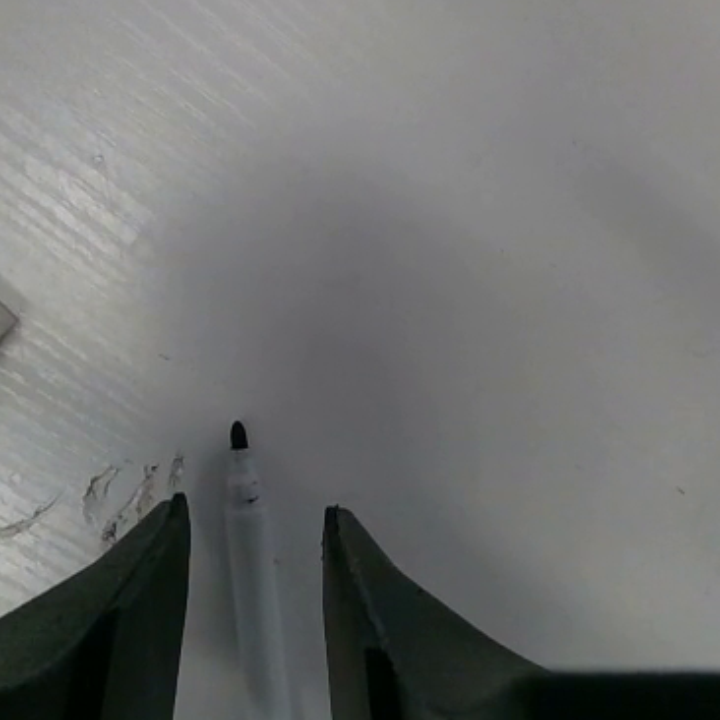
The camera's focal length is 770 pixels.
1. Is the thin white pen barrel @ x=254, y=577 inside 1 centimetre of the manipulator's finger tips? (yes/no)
no
